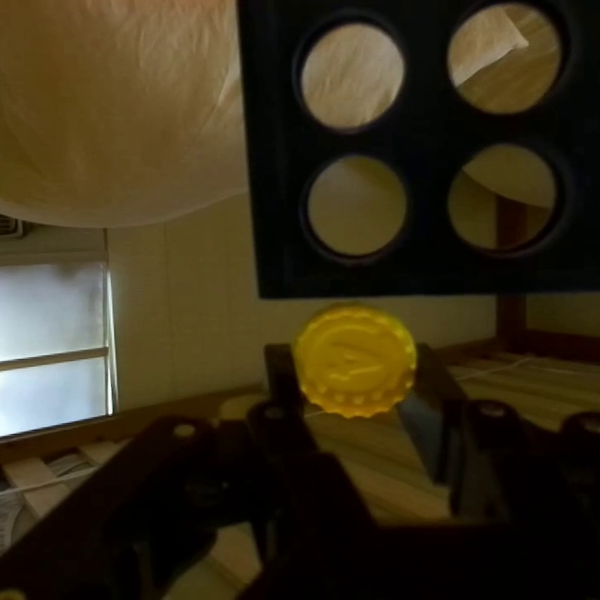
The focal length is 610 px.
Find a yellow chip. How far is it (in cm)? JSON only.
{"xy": [353, 360], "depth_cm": 15.7}
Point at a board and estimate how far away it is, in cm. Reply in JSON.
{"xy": [429, 151], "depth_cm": 14.0}
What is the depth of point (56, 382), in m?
1.24
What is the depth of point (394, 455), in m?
1.14
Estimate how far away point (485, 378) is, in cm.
163.5
